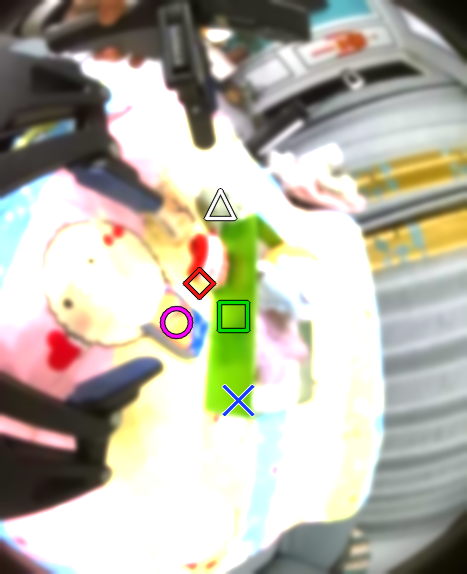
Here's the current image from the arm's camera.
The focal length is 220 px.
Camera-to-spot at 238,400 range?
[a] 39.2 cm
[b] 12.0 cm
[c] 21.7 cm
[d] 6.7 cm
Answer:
[c]
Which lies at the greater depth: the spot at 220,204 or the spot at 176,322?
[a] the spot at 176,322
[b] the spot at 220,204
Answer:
[b]
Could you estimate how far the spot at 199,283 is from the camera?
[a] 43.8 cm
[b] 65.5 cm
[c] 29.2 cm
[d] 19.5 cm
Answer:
[c]
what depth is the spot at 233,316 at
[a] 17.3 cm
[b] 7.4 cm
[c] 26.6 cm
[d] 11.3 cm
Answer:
[c]
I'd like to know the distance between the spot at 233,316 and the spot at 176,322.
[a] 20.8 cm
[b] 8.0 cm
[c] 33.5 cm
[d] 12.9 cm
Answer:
[b]
